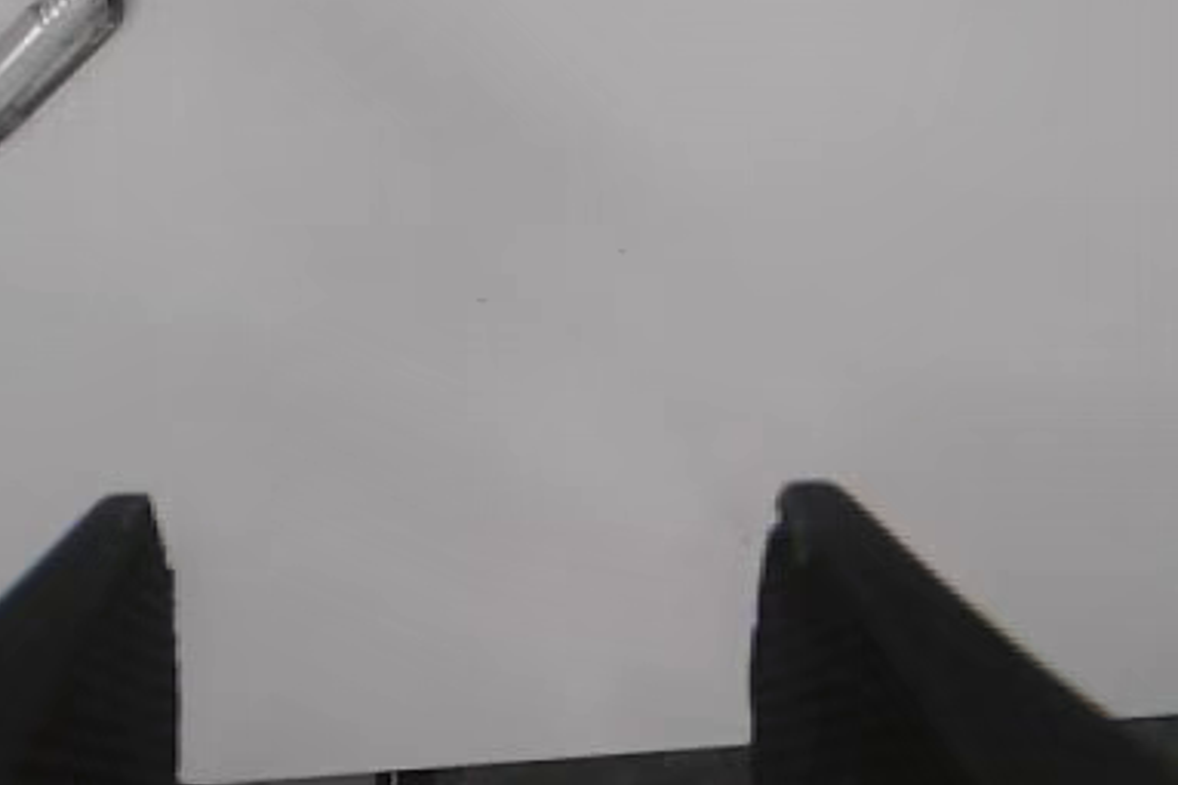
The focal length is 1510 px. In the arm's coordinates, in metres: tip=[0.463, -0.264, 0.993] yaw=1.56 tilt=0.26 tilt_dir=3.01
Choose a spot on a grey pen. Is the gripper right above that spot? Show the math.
Grey pen: pixel (69, 26)
Where the gripper would land: (410, 169)
Error right in the picture ≈ -0.070 m
Error up in the picture ≈ 0.031 m
Picture right, in the arm's axes = (cos(yaw), sin(yaw)) = (cos(1.56), sin(1.56)) = (0.011, 1.000)
Picture up, in the arm's axes = (-sin(yaw), cos(yaw)) = (-1.000, 0.011)
Move = error right * picture right + error up * picture up = -0.070 * (0.011, 1.000) + 0.031 * (-1.000, 0.011) = (-0.032, -0.070) m
Goal = tip + move = (0.463, -0.264) + (-0.032, -0.070) = (0.431, -0.334) m
Length of the move = sqrt((-0.032)^2 + (-0.070)^2) = 0.077 m
Lined up (within 0.02 m)? 0.077 >= 0.02, so no
